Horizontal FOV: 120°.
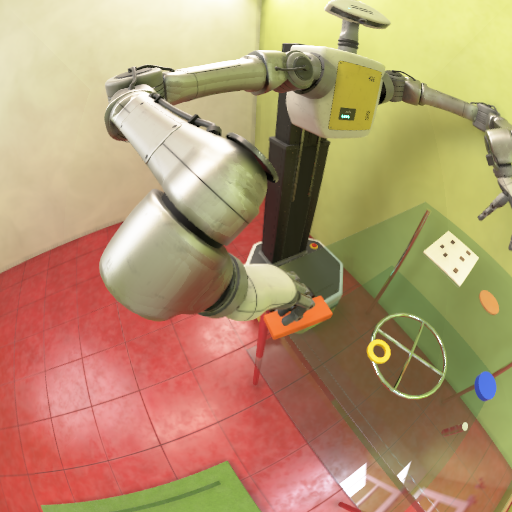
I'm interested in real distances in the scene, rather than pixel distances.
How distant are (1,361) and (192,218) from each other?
78.28 inches

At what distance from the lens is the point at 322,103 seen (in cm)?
57.2

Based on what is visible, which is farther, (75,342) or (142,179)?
(142,179)

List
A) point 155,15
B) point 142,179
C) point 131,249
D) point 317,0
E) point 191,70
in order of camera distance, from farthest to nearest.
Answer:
point 142,179 > point 155,15 > point 317,0 > point 191,70 > point 131,249

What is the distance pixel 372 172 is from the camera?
1169mm

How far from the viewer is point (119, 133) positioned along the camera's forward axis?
0.900ft

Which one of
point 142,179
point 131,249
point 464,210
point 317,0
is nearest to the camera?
point 131,249

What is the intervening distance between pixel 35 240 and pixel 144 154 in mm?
2239

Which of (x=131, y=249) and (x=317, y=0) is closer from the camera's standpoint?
(x=131, y=249)

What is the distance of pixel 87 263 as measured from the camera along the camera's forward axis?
1.571 m

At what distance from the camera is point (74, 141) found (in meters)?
1.284

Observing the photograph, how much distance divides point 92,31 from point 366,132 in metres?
1.756

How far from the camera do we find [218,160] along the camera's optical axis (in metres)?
0.140

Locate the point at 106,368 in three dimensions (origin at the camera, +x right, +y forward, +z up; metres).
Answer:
(-0.806, 1.056, -0.607)

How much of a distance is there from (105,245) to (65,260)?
387mm

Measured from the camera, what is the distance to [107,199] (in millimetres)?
1727

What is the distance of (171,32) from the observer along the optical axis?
112.0 cm

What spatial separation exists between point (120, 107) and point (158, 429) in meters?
1.217

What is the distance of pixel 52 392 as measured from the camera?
2.896ft

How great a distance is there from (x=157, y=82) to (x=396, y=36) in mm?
1133

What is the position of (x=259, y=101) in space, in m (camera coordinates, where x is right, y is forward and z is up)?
(0.030, 1.796, 1.309)

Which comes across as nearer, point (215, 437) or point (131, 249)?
point (131, 249)

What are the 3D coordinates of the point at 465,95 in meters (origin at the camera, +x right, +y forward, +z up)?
(0.823, 0.560, 0.631)
